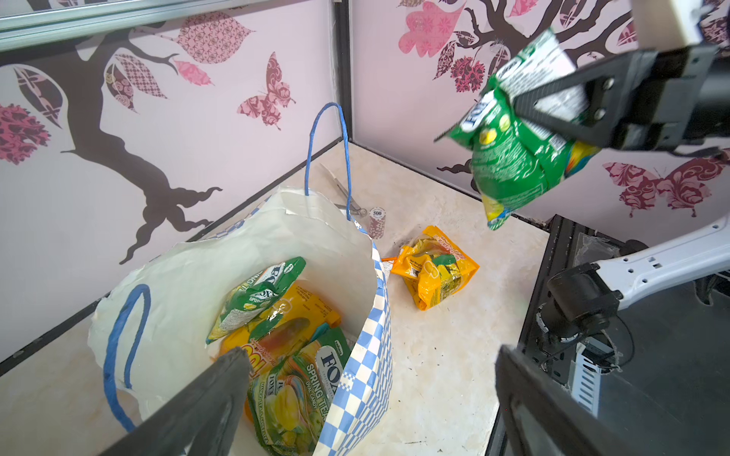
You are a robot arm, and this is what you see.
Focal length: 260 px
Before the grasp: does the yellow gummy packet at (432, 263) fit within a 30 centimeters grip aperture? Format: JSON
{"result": true}
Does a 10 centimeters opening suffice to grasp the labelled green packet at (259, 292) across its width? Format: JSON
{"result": true}
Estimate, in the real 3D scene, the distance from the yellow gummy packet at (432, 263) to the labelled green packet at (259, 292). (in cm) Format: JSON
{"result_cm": 30.8}
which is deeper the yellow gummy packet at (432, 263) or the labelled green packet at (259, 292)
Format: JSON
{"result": "yellow gummy packet"}
